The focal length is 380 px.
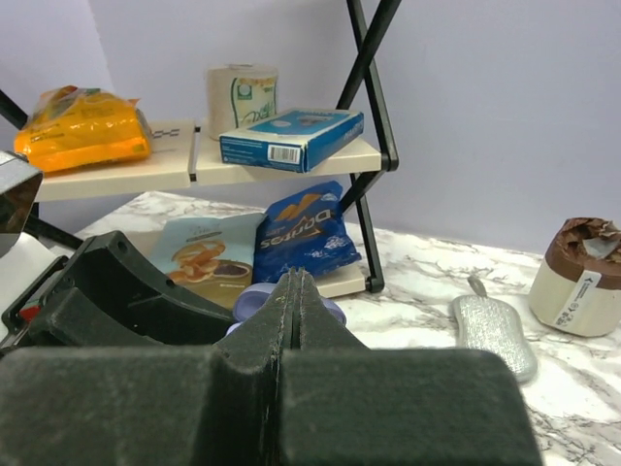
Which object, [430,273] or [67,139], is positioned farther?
[430,273]

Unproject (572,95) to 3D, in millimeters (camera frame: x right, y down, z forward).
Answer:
(394, -211, 571)

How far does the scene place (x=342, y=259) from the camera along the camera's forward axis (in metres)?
0.550

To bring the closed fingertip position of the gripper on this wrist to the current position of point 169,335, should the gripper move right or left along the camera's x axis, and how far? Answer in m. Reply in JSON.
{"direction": "left", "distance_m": 0.072}

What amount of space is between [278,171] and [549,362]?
16.63 inches

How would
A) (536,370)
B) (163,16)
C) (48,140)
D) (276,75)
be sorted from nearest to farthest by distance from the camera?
1. (48,140)
2. (536,370)
3. (276,75)
4. (163,16)

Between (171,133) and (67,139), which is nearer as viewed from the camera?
(67,139)

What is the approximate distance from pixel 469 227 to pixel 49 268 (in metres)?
0.699

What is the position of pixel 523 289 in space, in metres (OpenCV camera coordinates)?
(0.342, 0.089, 0.614)

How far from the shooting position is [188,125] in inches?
23.89

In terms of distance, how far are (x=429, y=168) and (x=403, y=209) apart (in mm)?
98

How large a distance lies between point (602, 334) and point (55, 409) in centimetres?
65.0

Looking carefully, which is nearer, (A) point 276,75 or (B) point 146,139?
(B) point 146,139

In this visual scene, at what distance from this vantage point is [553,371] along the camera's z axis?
47.6cm

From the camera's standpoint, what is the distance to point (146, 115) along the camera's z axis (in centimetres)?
84.5

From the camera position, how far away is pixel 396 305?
0.582 metres

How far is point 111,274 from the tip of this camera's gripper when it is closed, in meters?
0.103

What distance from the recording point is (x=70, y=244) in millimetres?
633

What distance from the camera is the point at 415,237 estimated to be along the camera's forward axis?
0.753 m

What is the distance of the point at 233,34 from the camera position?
0.692m

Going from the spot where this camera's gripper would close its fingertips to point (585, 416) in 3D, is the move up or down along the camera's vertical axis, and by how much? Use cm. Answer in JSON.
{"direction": "down", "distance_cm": 18.4}

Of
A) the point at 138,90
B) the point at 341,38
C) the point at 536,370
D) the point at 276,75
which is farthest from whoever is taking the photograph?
the point at 138,90

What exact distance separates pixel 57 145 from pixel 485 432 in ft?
1.617

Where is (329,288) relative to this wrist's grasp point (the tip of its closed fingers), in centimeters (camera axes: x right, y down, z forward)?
(3.1, 6.1, 42.6)

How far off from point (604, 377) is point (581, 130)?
0.366m

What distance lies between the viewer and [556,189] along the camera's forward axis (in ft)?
2.113

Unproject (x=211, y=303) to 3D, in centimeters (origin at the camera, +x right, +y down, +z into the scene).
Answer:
(-5.7, 3.8, 21.2)
